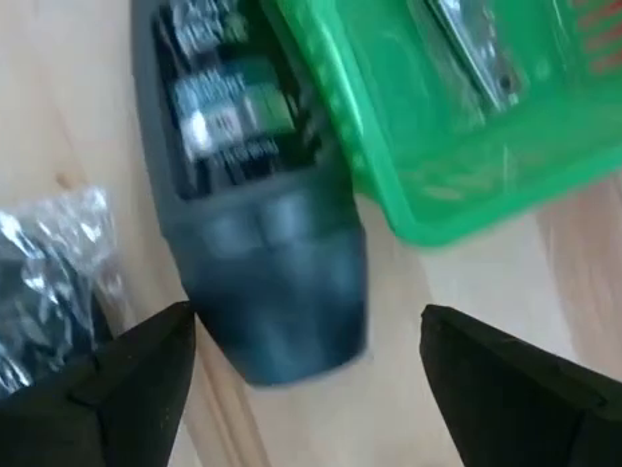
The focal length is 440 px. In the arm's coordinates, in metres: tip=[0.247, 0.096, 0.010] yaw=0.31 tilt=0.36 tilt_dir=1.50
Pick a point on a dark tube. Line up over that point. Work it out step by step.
Dark tube: pixel (260, 269)
Going straight down, the gripper lands at: (309, 316)
Offset right in the picture ≈ -0.014 m
Offset up in the picture ≈ 0.014 m
Picture right, in the arm's axes = (cos(yaw), sin(yaw)) = (cos(0.31), sin(0.31)) = (0.952, 0.305)
Picture up, in the arm's axes = (-sin(yaw), cos(yaw)) = (-0.305, 0.952)
Move = offset right × picture right + offset up × picture up = -0.014 × (0.952, 0.305) + 0.014 × (-0.305, 0.952) = (-0.018, 0.009) m
Target = tip + move = (0.247, 0.096) + (-0.018, 0.009) = (0.229, 0.105) m
Length of the move = √((-0.018)² + 0.009²) = 0.02012 m
Lined up already (within 0.02 m)? 0.02012 ≥ 0.02, so no
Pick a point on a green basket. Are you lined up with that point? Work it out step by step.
Green basket: pixel (468, 160)
Going straight down, the gripper lands at: (309, 316)
Offset right in the picture ≈ 0.044 m
Offset up in the picture ≈ 0.042 m
Picture right, in the arm's axes = (cos(yaw), sin(yaw)) = (cos(0.31), sin(0.31)) = (0.952, 0.305)
Picture up, in the arm's axes = (-sin(yaw), cos(yaw)) = (-0.305, 0.952)
Move = offset right × picture right + offset up × picture up = 0.044 × (0.952, 0.305) + 0.042 × (-0.305, 0.952) = (0.029, 0.053) m
Target = tip + move = (0.247, 0.096) + (0.029, 0.053) = (0.276, 0.149) m
Length of the move = √(0.029² + 0.053²) = 0.060 m
Lined up (within 0.02 m)? 0.060 ≥ 0.02, so no
